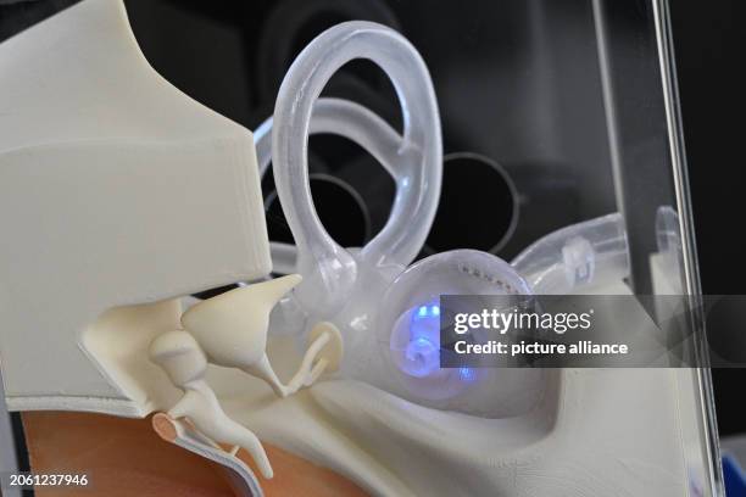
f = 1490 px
Operator: Please report the distance between the lens and the ossicle model at (235, 348).
Robot: 0.618 meters
Operator: What's the ossicle model at (235, 348)'s width?
Robot: 0.077 meters
